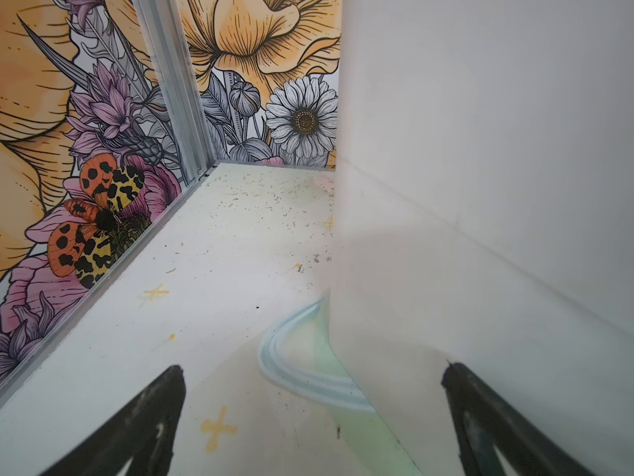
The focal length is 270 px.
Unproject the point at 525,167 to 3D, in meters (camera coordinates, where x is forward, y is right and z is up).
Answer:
(0.065, 0.052, 0.016)

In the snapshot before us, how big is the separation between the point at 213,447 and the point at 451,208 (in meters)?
0.182

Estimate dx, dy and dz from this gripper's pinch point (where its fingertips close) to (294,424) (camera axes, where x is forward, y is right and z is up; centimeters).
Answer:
(7.4, -1.5, -6.2)

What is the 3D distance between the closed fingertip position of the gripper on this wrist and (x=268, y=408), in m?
0.104

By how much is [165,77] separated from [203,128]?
8.5 cm

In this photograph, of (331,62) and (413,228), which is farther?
(331,62)

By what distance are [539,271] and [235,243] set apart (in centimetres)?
27.0

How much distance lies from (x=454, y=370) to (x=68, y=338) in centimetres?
27.9

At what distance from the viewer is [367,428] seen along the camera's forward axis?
0.169m

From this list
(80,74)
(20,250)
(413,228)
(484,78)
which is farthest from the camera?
(80,74)

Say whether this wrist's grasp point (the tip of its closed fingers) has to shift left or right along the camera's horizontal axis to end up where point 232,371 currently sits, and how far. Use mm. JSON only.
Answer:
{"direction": "left", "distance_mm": 62}

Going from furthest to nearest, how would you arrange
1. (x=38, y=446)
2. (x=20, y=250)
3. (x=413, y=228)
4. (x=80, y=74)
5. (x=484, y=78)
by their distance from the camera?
(x=80, y=74) → (x=20, y=250) → (x=38, y=446) → (x=413, y=228) → (x=484, y=78)

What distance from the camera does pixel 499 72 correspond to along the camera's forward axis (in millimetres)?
62

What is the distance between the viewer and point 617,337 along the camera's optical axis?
0.064 metres

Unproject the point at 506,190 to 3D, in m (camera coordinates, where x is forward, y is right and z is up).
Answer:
(0.071, 0.051, 0.012)

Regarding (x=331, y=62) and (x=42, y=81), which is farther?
(x=331, y=62)

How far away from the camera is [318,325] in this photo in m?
0.221

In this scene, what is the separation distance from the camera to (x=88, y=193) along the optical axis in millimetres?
300

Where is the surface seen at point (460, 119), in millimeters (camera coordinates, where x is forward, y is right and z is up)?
(73, 40, 31)

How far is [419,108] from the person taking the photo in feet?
0.265

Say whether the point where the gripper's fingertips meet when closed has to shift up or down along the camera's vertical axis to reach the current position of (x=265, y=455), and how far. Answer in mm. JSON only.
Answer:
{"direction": "down", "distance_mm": 72}

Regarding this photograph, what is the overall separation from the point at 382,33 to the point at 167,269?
0.884 ft

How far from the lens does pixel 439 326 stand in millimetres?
110

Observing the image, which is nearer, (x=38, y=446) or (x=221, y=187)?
(x=38, y=446)

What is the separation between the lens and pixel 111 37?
30.7 cm

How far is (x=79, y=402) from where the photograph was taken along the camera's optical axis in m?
0.183

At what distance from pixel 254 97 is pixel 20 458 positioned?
16.41 inches
